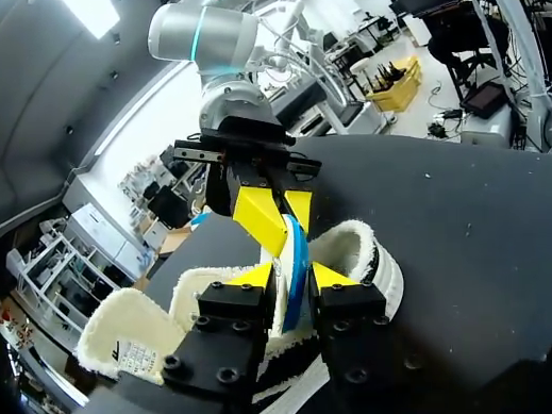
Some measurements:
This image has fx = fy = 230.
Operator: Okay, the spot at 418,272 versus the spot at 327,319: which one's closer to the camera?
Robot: the spot at 327,319
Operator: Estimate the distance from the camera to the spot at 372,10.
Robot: 403 cm
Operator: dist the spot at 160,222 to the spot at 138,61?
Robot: 315 cm
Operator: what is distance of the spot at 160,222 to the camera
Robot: 350 cm
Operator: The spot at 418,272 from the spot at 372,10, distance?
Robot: 721 cm
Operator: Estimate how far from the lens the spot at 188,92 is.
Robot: 398 cm
